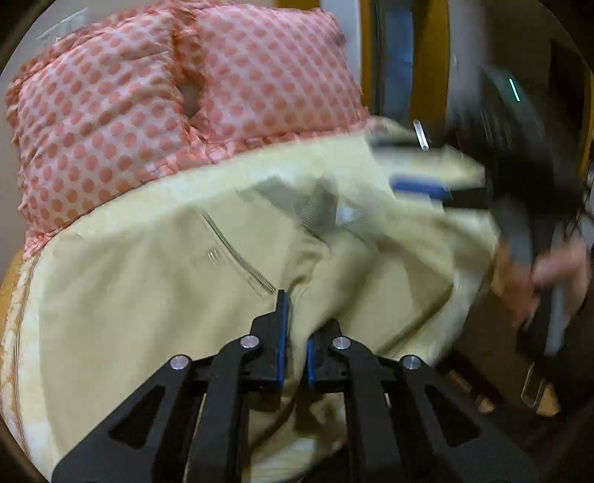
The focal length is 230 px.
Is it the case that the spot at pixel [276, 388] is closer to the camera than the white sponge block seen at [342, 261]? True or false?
I don't see any white sponge block in this image.
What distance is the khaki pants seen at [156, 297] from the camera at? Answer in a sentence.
The image puts the khaki pants seen at [156, 297] at a depth of 16.0 cm.
